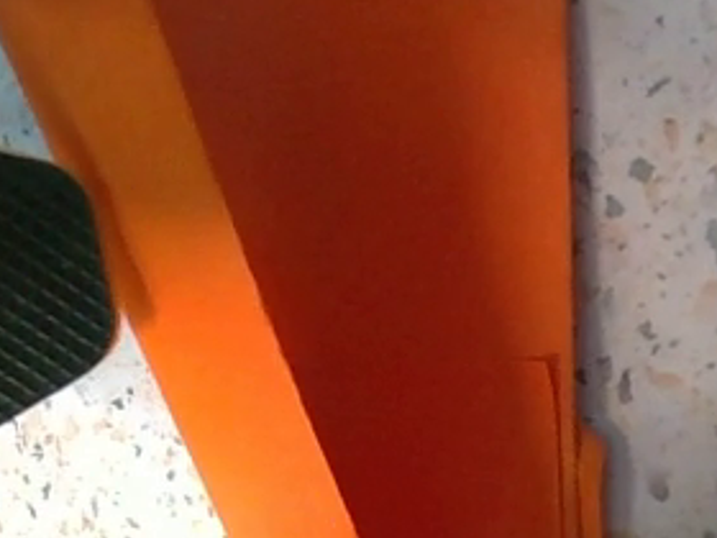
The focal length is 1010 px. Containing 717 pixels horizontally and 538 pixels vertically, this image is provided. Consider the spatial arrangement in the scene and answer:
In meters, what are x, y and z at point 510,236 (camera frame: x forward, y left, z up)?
(0.093, -0.014, 0.003)

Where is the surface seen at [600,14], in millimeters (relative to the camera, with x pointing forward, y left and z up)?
(90, -21, 22)

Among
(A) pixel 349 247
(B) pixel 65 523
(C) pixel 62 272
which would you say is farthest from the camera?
(B) pixel 65 523

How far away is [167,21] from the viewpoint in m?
0.114

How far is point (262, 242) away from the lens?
10.8 cm

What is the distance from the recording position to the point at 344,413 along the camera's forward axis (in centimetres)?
10.3

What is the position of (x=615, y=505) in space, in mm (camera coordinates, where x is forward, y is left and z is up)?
(86, -23, -21)

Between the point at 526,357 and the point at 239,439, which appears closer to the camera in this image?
the point at 526,357

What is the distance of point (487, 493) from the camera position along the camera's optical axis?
0.093 meters

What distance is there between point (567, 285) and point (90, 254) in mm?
41

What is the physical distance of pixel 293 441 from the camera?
109 mm

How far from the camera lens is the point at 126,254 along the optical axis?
0.399ft

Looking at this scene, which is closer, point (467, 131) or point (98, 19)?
point (467, 131)

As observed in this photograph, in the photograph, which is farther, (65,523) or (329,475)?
(65,523)

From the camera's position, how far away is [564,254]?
0.089 m

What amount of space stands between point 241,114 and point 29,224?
3.4cm

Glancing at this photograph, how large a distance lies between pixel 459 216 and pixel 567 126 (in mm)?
13

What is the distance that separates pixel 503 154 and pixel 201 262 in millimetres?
39

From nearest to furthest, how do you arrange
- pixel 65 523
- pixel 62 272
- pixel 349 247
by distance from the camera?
pixel 62 272 < pixel 349 247 < pixel 65 523

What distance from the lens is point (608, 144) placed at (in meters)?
0.089

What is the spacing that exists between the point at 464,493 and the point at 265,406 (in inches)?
1.08

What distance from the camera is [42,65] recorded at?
5.22 inches
